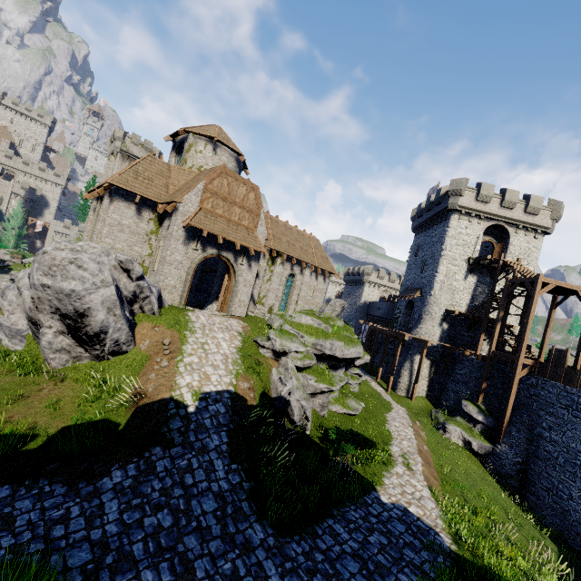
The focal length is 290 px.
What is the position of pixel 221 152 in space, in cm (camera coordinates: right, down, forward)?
(-504, -1019, 2138)

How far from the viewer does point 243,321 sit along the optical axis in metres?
18.9

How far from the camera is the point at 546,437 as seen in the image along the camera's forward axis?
18047 mm

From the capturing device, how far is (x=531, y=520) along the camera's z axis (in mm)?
14375

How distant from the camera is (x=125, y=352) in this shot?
13.3 meters

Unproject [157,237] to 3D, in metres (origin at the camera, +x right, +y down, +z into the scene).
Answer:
(-8.71, -3.48, 19.03)

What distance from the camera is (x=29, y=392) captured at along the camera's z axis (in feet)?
35.8

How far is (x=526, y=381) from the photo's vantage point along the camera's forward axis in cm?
2050

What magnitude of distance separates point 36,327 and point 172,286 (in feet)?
20.9

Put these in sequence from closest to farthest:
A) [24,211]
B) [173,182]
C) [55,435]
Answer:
[55,435], [173,182], [24,211]

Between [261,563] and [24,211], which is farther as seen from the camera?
[24,211]

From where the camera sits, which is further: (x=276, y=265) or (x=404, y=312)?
(x=404, y=312)

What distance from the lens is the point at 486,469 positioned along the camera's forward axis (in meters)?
19.7

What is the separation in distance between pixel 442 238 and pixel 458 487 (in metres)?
24.0

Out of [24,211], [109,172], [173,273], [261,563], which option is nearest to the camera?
[261,563]

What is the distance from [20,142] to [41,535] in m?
107

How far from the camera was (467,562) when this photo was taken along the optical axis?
8.66 m

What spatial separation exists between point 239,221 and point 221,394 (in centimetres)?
1202

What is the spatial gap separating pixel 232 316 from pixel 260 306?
5.47m

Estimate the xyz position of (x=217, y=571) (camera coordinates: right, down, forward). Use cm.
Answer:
(-155, 596, 616)

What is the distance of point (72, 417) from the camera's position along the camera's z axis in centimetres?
1022

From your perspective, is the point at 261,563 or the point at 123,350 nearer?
the point at 261,563

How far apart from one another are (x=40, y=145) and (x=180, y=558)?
109m
